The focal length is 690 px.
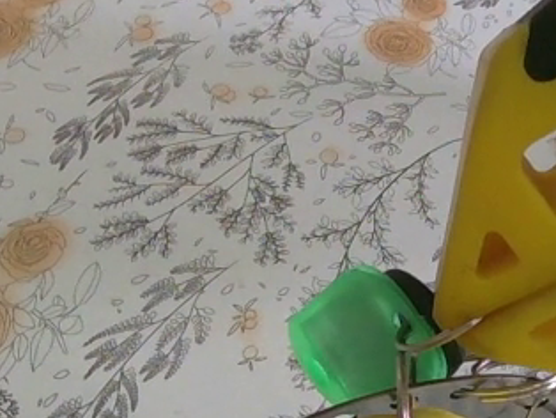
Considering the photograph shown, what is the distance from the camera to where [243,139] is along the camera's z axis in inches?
13.78

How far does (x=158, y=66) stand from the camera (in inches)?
14.87

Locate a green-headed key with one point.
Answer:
(351,333)

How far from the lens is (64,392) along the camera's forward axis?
277 millimetres

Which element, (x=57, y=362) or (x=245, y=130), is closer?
(x=57, y=362)

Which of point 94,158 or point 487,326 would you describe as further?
point 94,158

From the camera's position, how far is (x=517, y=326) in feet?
0.261

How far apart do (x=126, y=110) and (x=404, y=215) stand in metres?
0.148

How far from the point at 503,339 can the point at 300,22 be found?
0.344 m

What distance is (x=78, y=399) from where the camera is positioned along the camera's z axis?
0.904ft

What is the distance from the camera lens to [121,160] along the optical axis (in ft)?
1.121

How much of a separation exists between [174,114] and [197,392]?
0.146m

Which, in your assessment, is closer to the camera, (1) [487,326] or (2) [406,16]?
(1) [487,326]

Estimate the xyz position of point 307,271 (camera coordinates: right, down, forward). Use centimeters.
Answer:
(1.4, 2.8, 30.7)

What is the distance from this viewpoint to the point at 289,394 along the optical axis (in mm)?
276

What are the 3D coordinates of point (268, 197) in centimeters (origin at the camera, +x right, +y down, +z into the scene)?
(-0.4, -0.6, 33.0)

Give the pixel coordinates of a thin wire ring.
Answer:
(406,381)

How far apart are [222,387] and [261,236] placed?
7.1 centimetres

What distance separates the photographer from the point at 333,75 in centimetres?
37.7
